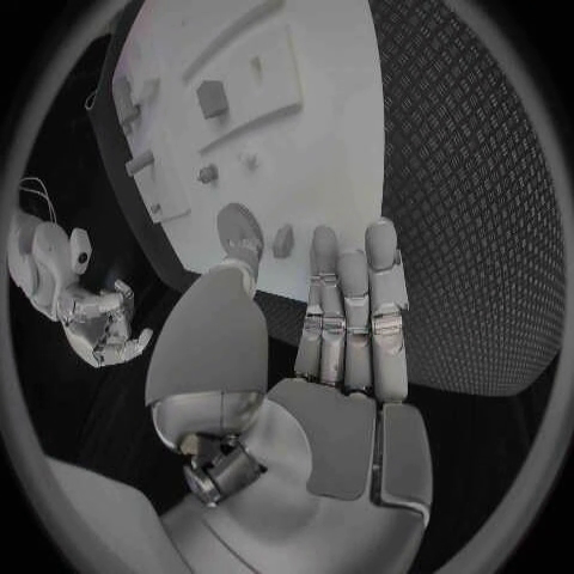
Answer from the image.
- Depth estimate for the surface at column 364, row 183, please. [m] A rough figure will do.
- 0.10 m
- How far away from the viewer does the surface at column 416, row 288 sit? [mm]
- 124 mm
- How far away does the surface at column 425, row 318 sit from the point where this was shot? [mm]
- 135 mm
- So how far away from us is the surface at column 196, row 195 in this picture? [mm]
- 172 mm
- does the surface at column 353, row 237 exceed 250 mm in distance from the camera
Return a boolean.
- false
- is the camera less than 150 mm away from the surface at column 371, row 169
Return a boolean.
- true
